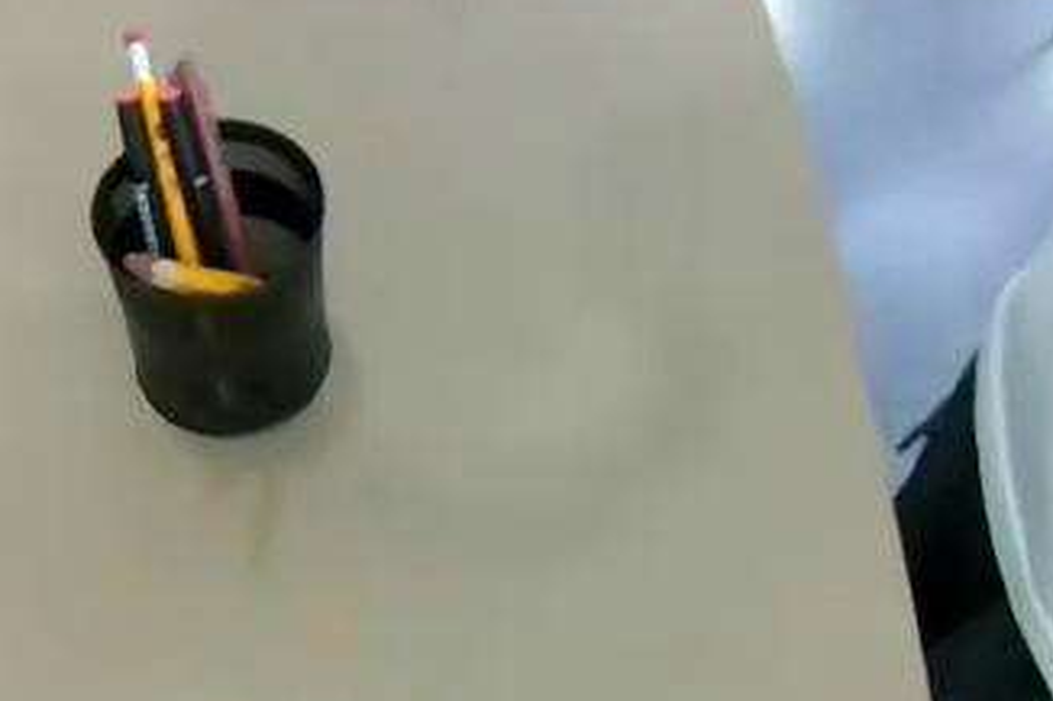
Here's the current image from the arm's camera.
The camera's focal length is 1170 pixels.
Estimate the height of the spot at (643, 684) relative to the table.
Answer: Roughly 0.000 metres.
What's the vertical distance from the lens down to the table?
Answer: Roughly 0.416 metres.
